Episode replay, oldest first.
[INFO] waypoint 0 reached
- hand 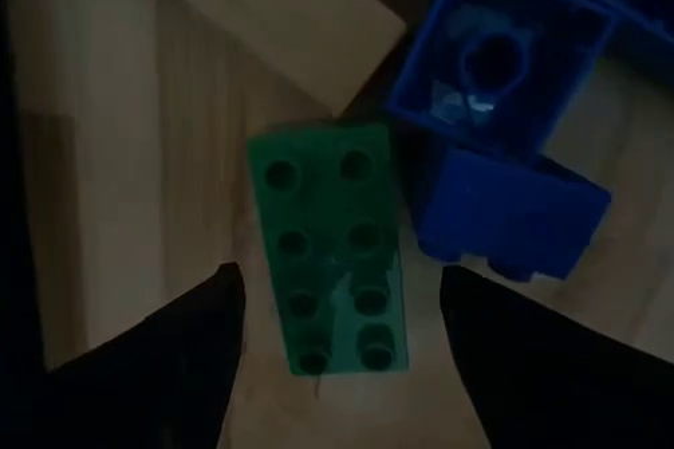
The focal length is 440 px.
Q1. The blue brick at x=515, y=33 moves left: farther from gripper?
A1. no

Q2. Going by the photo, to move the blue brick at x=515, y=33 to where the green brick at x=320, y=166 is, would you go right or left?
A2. left

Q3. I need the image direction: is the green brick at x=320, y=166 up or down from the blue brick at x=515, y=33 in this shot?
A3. down

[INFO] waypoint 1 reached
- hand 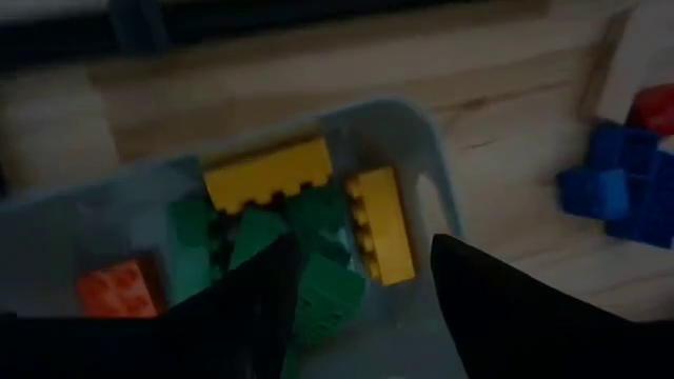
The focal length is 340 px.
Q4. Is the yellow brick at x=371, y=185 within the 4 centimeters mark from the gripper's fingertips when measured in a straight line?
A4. no

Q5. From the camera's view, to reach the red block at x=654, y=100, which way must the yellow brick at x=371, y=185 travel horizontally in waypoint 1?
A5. right

